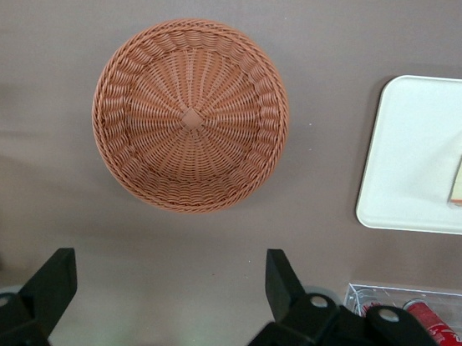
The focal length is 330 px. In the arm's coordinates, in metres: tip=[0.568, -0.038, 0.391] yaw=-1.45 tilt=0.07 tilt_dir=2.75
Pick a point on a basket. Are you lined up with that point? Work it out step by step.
Basket: at (191, 117)
Going straight down, the gripper lands at: (196, 130)
Gap right in the image ≈ -0.007 m
Gap up in the image ≈ 0.022 m
Image right, in the arm's axes = (cos(yaw), sin(yaw)) = (cos(-1.45), sin(-1.45)) = (0.121, -0.993)
Image up, in the arm's axes = (-sin(yaw), cos(yaw)) = (0.993, 0.121)
Move = gap right × image right + gap up × image up = -0.007 × (0.121, -0.993) + 0.022 × (0.993, 0.121) = (0.021, 0.010) m
Goal = tip + move = (0.568, -0.038) + (0.021, 0.010) = (0.589, -0.028) m
Distance to move = √(0.021² + 0.010²) = 0.023 m
Lined up (within 0.02 m)? 0.023 ≥ 0.02, so no
